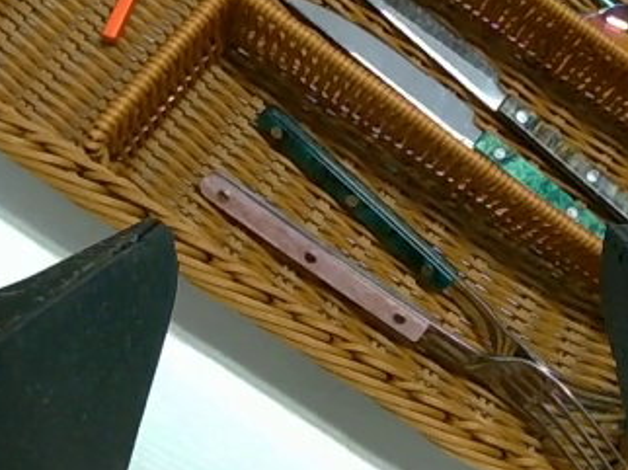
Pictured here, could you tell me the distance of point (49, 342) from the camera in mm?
107

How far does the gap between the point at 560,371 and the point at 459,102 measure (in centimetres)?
13.7

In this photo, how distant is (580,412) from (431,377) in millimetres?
67

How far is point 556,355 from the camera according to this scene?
357 mm

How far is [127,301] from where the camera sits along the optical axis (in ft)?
0.436

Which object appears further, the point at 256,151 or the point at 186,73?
the point at 256,151

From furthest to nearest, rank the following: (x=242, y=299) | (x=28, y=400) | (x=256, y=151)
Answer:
(x=256, y=151) → (x=242, y=299) → (x=28, y=400)

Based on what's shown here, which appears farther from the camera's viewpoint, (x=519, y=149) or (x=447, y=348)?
(x=519, y=149)

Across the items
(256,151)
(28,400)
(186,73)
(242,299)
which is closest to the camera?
(28,400)

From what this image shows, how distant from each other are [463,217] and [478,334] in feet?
0.180

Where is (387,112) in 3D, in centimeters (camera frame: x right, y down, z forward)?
(3.1, -5.2, 31.8)

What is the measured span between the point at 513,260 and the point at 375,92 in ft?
0.367

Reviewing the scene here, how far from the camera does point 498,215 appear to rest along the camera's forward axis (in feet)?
1.137

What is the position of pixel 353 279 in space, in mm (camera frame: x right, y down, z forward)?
(18, 19, 334)

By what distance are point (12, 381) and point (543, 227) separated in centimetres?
26.8

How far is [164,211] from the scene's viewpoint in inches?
11.40

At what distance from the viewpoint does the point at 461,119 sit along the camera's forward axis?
1.204 feet

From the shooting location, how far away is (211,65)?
13.90 inches

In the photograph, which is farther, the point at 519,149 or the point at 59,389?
the point at 519,149

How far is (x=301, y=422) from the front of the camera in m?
0.342

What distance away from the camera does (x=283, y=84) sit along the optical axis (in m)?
0.356

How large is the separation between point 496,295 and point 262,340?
11.0 centimetres

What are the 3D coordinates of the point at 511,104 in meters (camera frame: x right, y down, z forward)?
(0.098, -0.065, 0.368)
